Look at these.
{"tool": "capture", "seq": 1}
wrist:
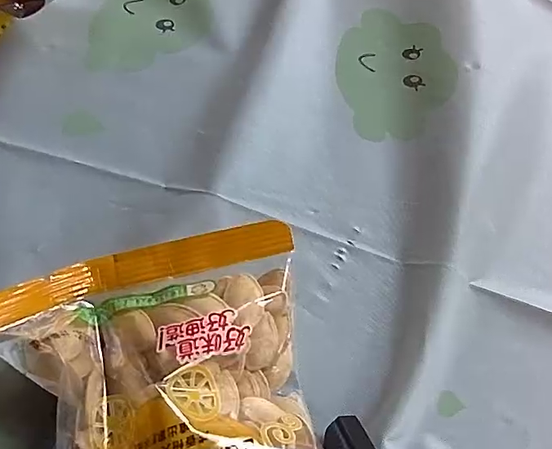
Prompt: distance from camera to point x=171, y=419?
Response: around 9.3cm

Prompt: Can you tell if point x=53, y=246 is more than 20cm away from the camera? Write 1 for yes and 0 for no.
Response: 0

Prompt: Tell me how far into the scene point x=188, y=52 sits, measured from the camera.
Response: around 16.7cm

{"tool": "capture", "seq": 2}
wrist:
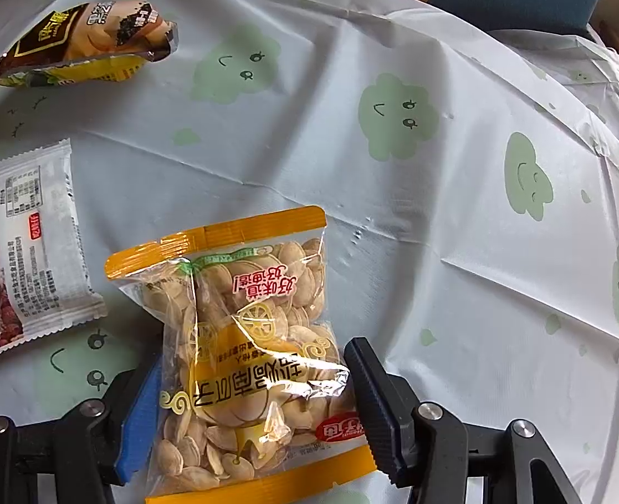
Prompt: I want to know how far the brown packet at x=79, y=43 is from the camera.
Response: around 11.5cm

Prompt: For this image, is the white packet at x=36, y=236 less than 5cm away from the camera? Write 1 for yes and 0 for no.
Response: 0

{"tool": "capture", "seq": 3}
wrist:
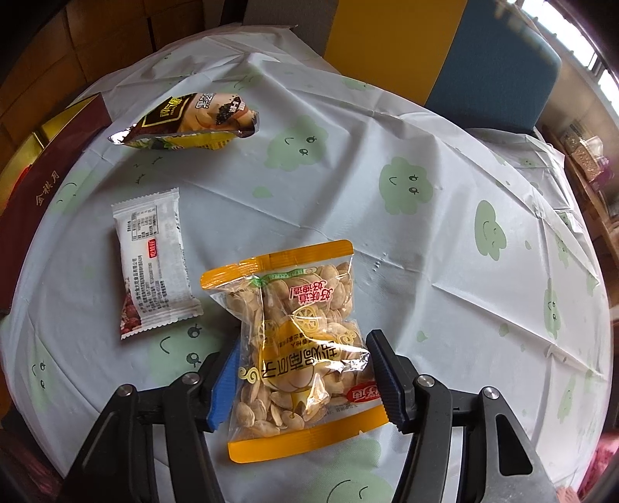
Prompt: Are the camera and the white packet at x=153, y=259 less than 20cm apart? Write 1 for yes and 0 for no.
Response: 1

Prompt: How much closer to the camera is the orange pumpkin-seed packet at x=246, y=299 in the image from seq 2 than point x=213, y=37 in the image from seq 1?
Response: 6.7cm

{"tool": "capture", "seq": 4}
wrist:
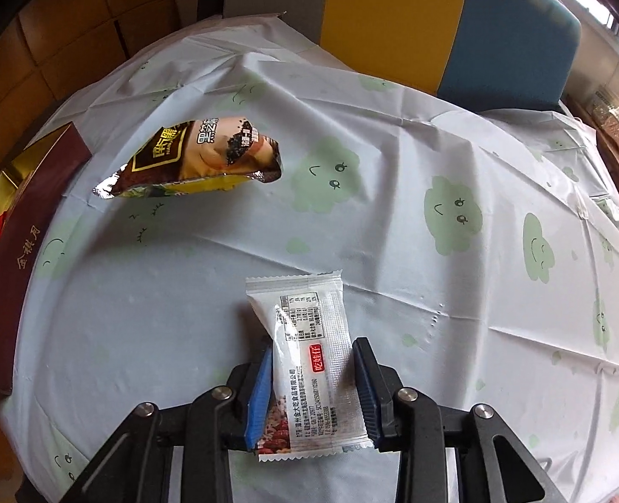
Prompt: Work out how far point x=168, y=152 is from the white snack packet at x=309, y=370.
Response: around 14.3cm

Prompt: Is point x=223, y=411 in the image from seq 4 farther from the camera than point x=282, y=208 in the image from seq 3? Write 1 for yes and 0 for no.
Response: 0

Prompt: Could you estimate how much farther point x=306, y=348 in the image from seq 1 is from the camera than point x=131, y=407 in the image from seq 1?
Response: around 3.0cm

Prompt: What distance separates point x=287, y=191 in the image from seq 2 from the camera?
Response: around 14.3cm

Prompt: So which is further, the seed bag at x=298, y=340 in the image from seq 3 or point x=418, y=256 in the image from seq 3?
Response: point x=418, y=256 in the image from seq 3

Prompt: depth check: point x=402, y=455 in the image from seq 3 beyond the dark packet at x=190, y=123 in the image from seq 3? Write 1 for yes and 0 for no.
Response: 0

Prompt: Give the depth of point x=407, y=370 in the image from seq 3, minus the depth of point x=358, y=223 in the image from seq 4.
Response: -7.7cm

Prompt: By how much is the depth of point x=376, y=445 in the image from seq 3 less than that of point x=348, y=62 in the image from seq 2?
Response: 8.1cm

